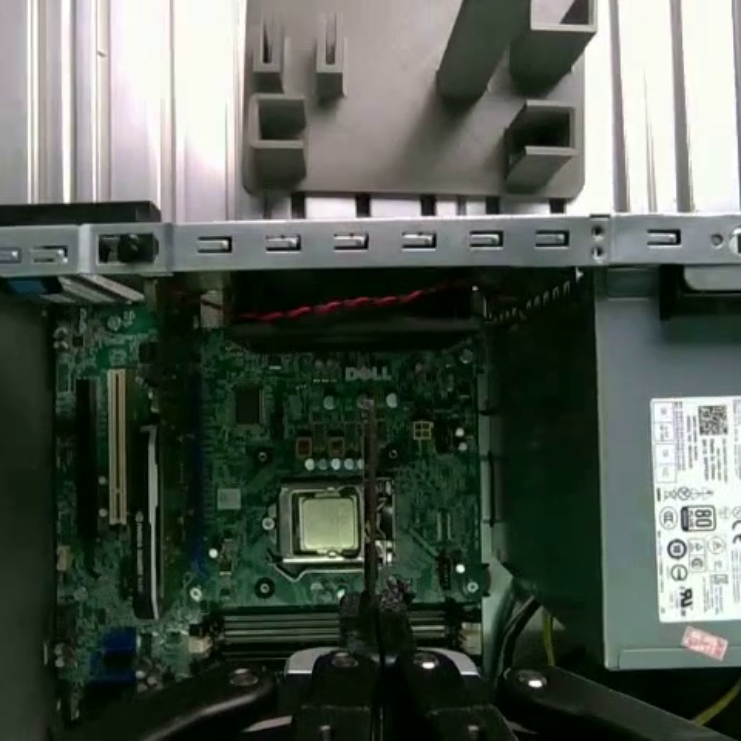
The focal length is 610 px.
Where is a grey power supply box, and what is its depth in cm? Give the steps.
Location: (670, 544)
Edges: (661, 318), (661, 667)
Apparent size = 667 - 318 = 349 px
Actual size ~ 12.1 cm
Distance from the camera = focal length * actual size / apparent size = 610 * 12.1 / 349 = 21.1 cm
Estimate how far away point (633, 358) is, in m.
0.213
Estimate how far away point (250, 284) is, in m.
0.215
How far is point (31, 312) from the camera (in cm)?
33.7
